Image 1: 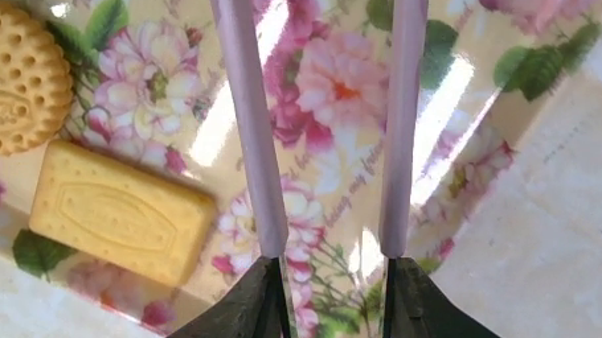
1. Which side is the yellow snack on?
Left
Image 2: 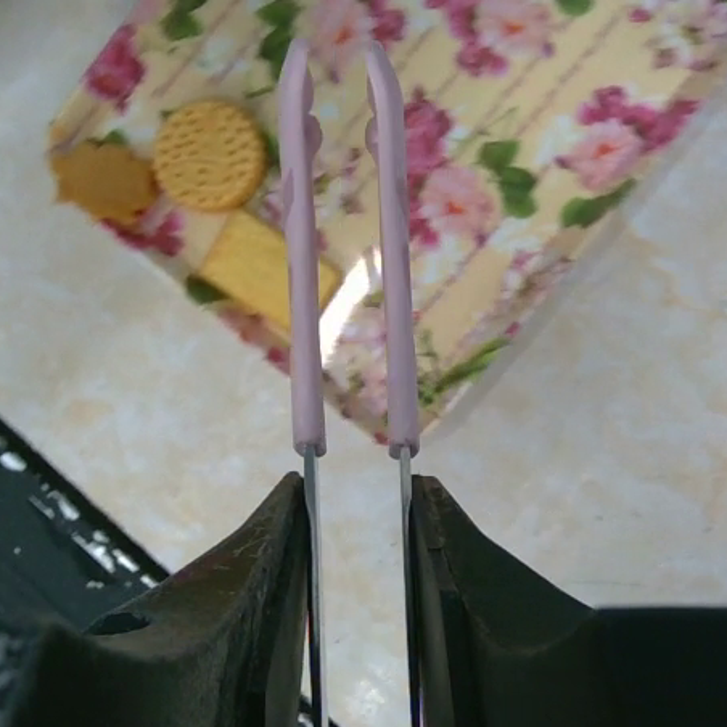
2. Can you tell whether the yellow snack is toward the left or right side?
Left
